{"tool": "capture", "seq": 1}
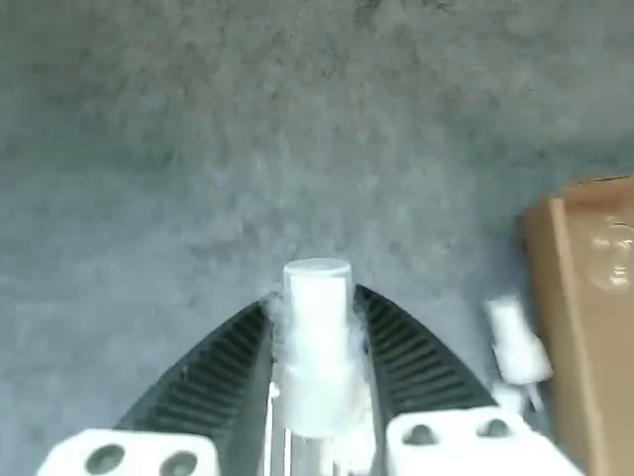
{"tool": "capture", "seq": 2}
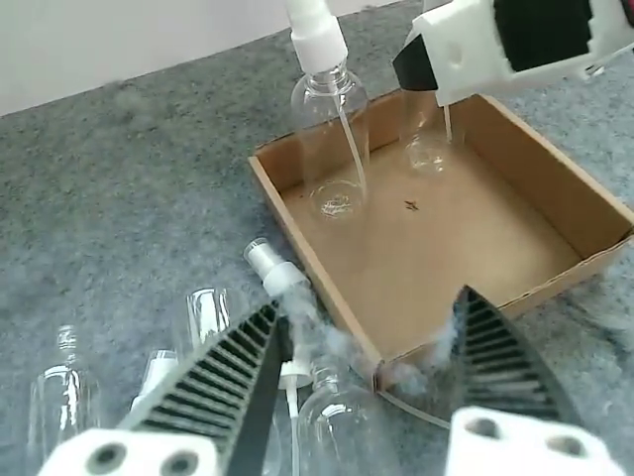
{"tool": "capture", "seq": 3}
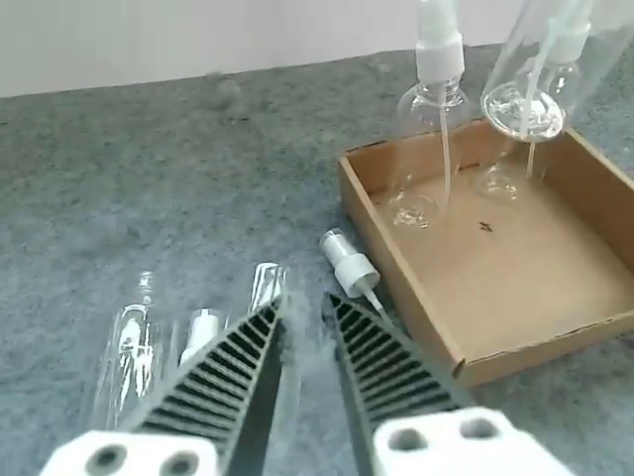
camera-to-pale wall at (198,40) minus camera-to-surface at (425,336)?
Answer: around 0.181m
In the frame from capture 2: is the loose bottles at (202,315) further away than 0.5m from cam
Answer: no
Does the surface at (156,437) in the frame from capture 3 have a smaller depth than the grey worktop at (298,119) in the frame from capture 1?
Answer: yes
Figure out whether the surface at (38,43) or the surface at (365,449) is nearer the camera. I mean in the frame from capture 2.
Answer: the surface at (365,449)
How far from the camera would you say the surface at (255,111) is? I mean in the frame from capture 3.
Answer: around 0.393m
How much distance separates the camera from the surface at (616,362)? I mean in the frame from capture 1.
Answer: around 0.227m
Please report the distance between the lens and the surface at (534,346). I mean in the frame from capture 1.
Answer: around 0.214m
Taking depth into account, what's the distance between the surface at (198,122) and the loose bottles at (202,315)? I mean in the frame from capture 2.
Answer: around 0.171m
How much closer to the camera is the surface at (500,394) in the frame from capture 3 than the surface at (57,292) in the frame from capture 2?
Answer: 0.051m
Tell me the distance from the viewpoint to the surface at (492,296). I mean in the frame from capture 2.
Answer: around 0.250m
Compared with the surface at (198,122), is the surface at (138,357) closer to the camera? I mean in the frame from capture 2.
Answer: yes
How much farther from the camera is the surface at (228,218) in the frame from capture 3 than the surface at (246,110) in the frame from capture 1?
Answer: 0.067m
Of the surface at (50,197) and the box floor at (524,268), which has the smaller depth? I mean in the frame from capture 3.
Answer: the box floor at (524,268)
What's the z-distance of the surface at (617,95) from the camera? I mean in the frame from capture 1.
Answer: around 0.231m
